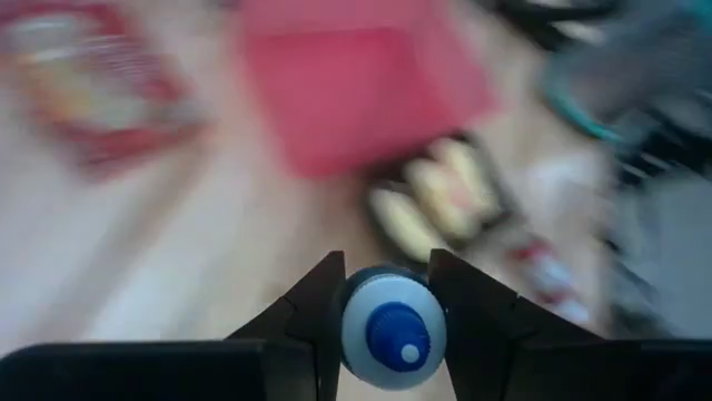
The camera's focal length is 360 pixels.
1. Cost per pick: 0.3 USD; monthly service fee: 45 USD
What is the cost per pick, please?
0.3 USD per pick
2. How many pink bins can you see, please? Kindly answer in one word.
One
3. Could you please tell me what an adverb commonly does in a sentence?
An adverb commonly modifies a verb, an adjective or another adverb.
4. Is point x=116, y=324 less than 0.11 meters from the camera? (Y/N)
N
5. Need depth of point x=337, y=79 from the camera. I need it in m.
0.413
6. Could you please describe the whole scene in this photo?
A black gripper at the bottom of the view holds a pale, rounded object with a blue top. Behind it, a blurry, light-coloured surface holds a pink bin, a dark container with pale items in it, and a red package. Some dark and grey items are on the right.
7. What's the z-distance of point x=206, y=78 from the camera (m)?
0.344
8. So how far away from us is the blue cap at x=392, y=330 in this picture (m)?
0.078
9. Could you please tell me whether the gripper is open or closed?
Closed around an object
